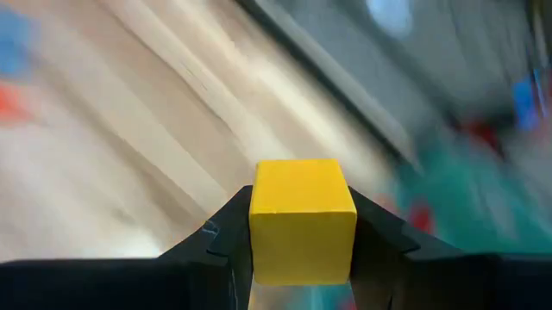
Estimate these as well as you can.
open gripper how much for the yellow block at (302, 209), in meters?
Approximately 0.029 meters
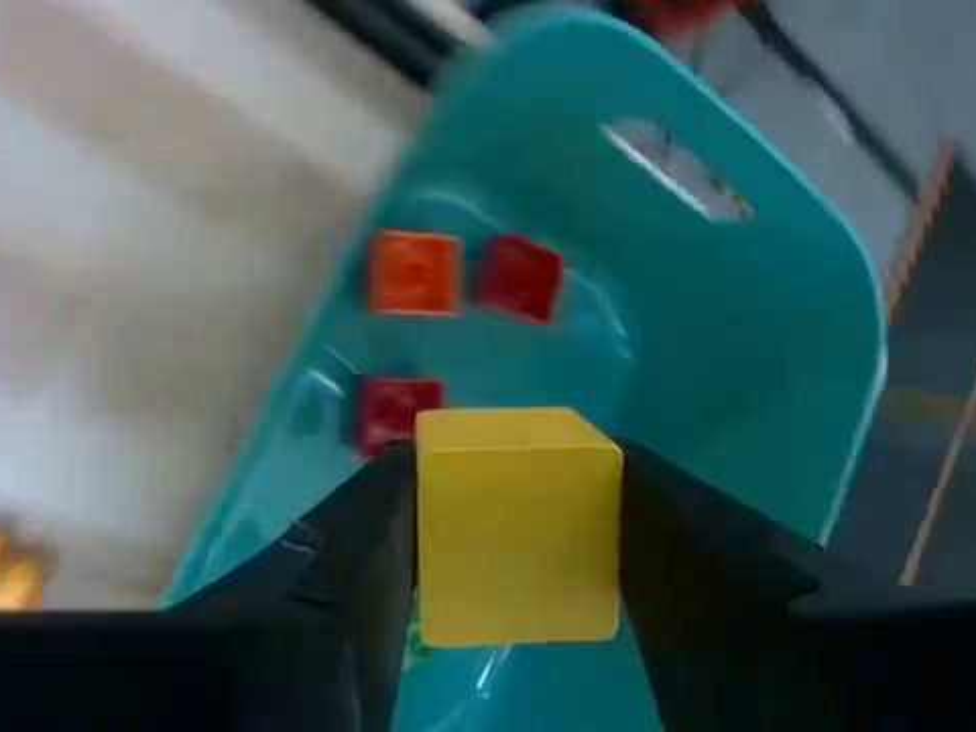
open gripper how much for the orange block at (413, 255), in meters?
Approximately 0.035 meters
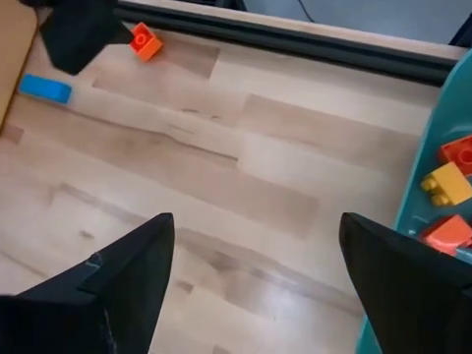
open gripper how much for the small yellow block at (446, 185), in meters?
Approximately 0.033 meters
